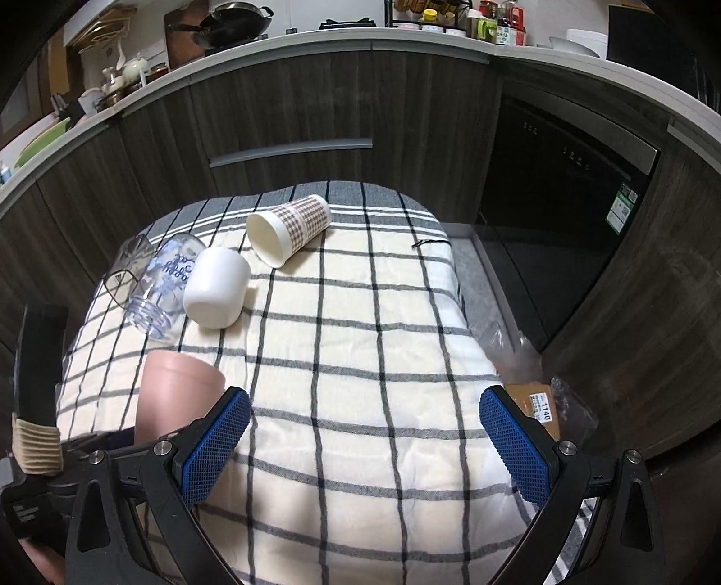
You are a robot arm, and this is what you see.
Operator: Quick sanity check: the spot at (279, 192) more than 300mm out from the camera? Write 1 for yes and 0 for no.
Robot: 1
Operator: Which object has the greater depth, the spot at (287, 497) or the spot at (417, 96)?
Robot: The spot at (417, 96) sits farther back.
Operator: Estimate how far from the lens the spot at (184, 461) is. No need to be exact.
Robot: 60mm.
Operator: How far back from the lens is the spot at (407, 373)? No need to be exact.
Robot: I'd say 235mm.
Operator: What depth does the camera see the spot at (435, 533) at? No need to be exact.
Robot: Somewhere near 149mm.
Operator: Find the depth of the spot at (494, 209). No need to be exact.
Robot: Somewhere near 816mm.
